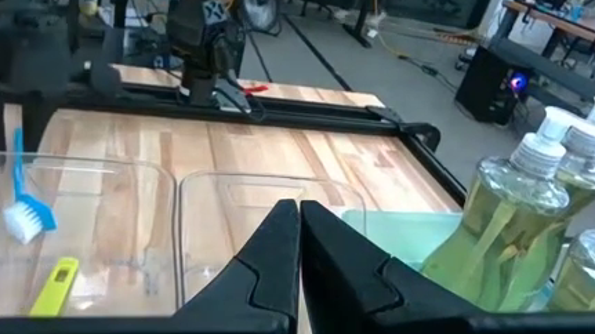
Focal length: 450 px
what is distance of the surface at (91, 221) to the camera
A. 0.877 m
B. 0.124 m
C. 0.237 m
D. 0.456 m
D
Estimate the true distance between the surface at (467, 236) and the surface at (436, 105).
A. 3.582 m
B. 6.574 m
A
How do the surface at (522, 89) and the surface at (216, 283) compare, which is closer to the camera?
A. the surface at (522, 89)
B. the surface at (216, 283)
B
